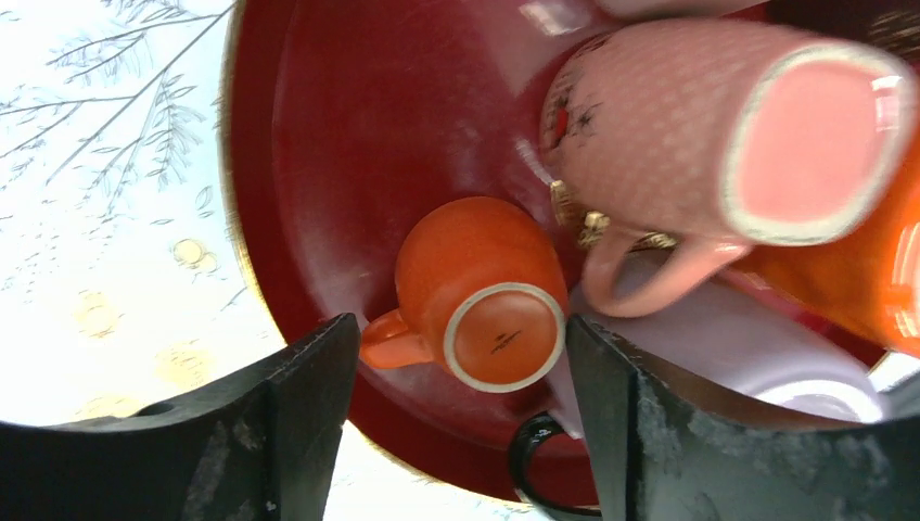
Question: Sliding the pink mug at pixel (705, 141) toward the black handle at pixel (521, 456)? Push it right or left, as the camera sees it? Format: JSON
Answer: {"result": "left"}

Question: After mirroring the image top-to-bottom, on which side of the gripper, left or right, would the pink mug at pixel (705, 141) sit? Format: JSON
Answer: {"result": "right"}

